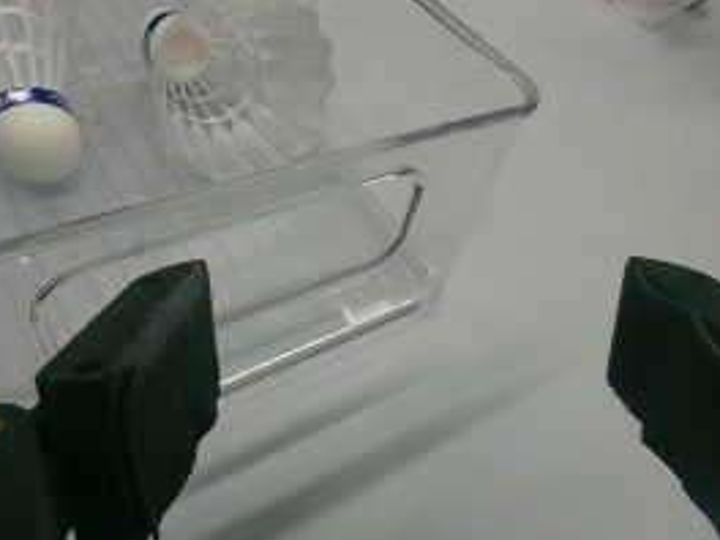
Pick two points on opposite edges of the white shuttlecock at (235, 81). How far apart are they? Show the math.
Real size ~ 6.7 cm
Edge pixels: (152, 99), (329, 62)
Apparent size = sqrt((329 - 152)**2 + (99 - 62)**2) = 181 px
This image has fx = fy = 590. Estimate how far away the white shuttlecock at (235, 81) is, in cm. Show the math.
Depth = focal length * real size / apparent size = 590 * 6.7 / 181 = 21.8 cm
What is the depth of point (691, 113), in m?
0.322
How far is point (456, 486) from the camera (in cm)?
16.4
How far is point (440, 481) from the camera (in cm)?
16.4
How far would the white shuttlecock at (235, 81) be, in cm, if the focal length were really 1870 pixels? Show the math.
Depth = focal length * real size / apparent size = 1870 * 6.7 / 181 = 69.2 cm
